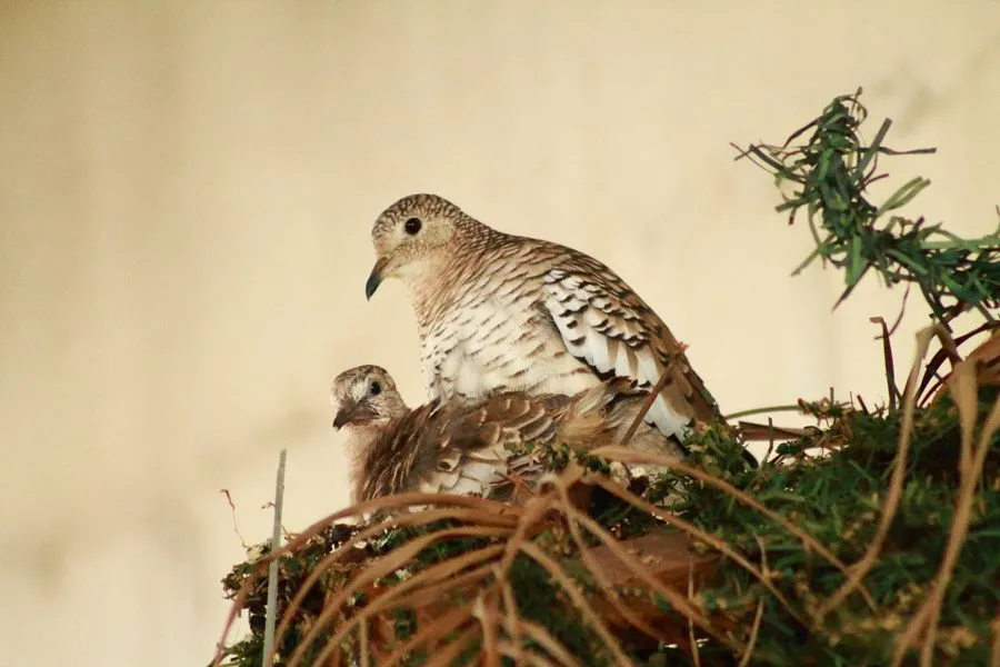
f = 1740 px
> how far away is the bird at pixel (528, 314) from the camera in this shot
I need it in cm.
About 61.7 centimeters.
